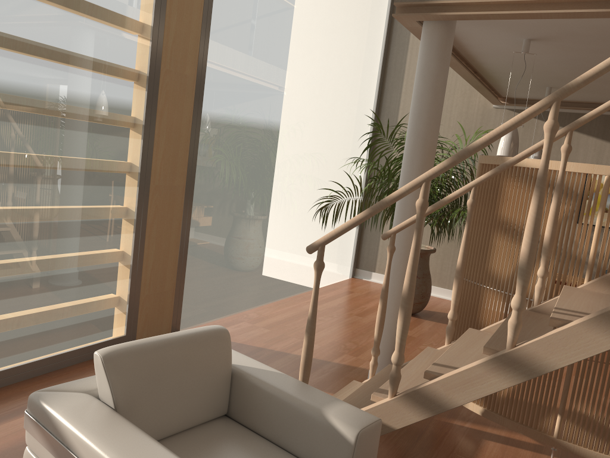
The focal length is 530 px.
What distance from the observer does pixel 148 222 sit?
3721 mm

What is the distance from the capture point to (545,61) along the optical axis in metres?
4.16

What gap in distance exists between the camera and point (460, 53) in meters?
4.24

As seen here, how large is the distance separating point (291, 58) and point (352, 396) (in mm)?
3369

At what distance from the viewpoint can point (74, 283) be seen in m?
3.27

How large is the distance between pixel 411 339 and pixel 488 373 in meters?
2.87

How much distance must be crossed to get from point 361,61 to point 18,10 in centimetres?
427

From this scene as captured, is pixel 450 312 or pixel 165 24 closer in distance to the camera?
pixel 450 312

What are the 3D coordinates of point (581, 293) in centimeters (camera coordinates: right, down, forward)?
(132, 31, 252)

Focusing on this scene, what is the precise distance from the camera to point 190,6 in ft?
12.2

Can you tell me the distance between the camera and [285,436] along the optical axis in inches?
78.5

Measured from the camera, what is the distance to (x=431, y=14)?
10.1 ft

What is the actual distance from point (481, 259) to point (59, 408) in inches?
95.9

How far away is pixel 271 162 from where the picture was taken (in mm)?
4971

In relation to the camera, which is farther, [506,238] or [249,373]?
[506,238]

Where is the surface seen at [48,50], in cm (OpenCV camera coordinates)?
(-139, -96, 287)

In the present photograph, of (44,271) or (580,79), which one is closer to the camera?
(580,79)

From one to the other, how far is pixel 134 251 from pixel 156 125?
879 millimetres

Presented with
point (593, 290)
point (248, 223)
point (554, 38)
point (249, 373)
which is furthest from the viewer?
point (248, 223)

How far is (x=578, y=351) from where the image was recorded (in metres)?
1.84

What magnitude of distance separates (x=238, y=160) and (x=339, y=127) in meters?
1.91

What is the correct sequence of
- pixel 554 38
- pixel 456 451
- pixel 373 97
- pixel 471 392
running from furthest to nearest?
pixel 373 97 → pixel 554 38 → pixel 456 451 → pixel 471 392

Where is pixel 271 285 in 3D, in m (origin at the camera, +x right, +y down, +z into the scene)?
(-0.34, 0.58, 5.37)
